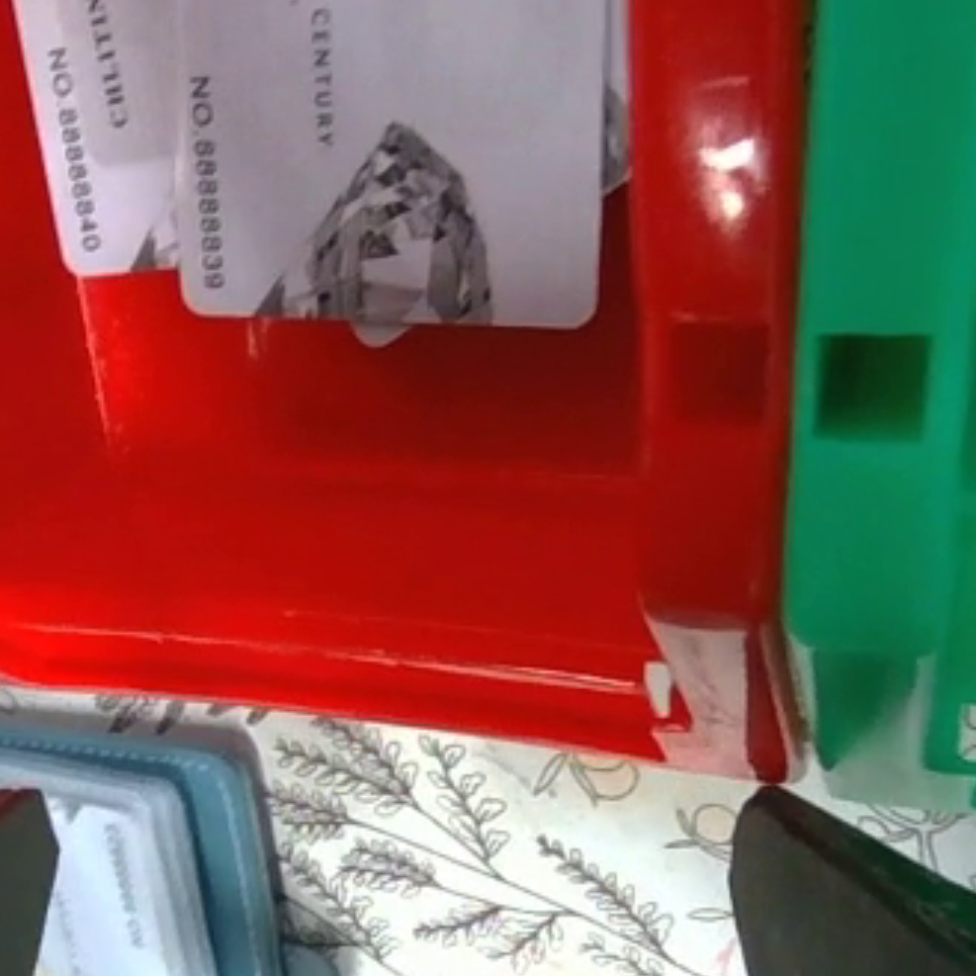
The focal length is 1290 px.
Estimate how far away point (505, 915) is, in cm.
20.9
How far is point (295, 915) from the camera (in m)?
0.23
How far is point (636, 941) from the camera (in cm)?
20.1
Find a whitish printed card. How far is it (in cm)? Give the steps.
Position in the image: (96, 143)
Edge pixels: (33, 107), (171, 84)
Apparent size = √((171 - 33)² + (107 - 84)²) = 140 px
Physical size ≈ 1.8 cm
Distance = focal length · physical size / apparent size = 1290 · 1.8 / 140 = 16.6 cm
